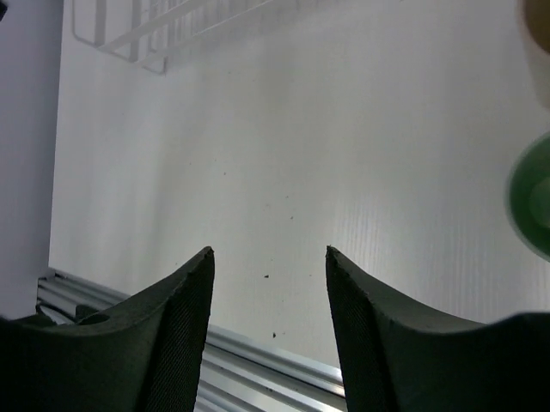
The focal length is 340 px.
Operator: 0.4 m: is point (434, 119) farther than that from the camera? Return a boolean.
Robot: False
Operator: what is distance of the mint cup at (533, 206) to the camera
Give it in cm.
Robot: Approx. 21.1 cm.
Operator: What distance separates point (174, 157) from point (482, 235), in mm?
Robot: Approx. 413 mm.
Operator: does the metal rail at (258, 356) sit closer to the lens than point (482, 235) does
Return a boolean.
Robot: False
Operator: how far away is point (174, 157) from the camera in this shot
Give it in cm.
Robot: Approx. 51.3 cm.
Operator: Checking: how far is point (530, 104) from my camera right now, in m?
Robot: Approx. 0.260 m.
